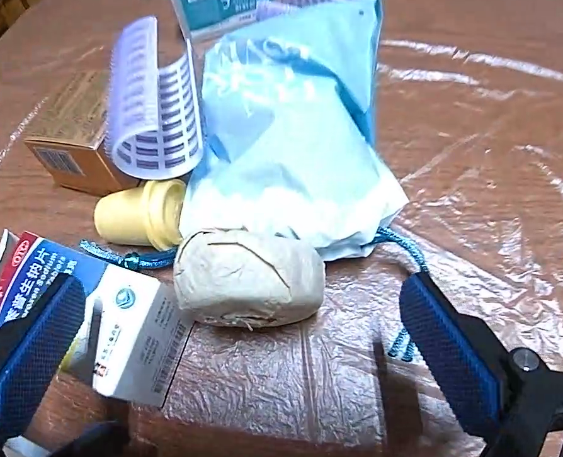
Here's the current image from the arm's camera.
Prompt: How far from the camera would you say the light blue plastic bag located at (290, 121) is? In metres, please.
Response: Roughly 0.141 metres

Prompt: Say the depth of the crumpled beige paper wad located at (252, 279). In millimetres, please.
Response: Roughly 119 millimetres

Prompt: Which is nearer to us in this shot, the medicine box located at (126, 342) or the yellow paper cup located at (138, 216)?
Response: The medicine box

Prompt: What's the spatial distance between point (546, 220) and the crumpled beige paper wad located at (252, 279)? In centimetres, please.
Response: Roughly 15.3 centimetres

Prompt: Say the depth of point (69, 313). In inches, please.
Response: Roughly 3.9 inches

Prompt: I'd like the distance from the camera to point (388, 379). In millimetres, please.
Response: Roughly 145 millimetres

